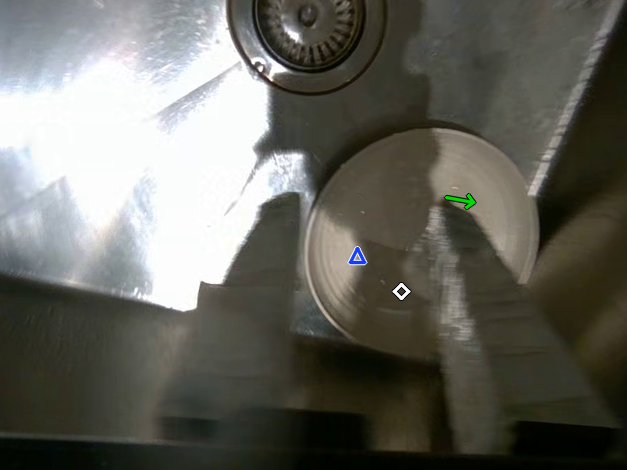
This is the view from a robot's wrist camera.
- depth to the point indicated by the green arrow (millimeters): 342
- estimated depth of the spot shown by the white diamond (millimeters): 363
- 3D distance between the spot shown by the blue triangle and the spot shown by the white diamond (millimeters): 51
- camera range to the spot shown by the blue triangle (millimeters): 355
